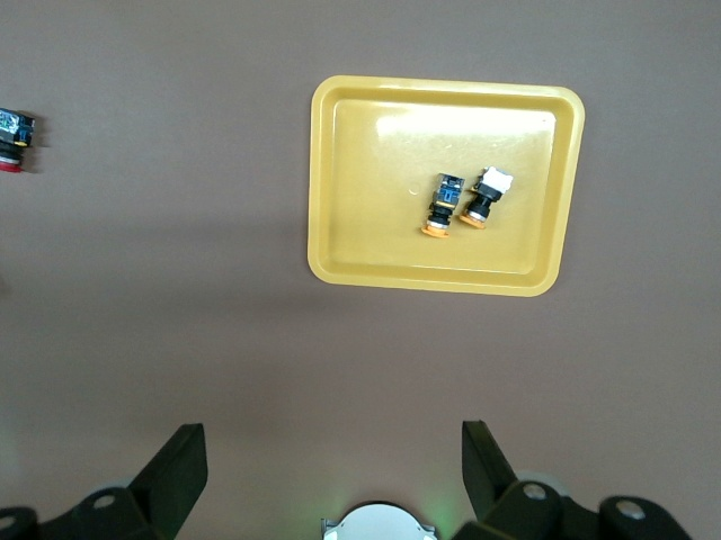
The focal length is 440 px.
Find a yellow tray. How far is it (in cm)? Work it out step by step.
Pixel: (384, 134)
Edge pixels: (310, 178), (570, 193)
Size in the image = sqrt((570 - 310)**2 + (193 - 178)**2) = 260 px
Physical size ~ 33.1 cm
Distance from the camera = focal length * physical size / size in the image = 440 * 33.1 / 260 = 56.0 cm
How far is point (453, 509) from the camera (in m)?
0.702
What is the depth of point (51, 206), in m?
0.613
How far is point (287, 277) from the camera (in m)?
0.621
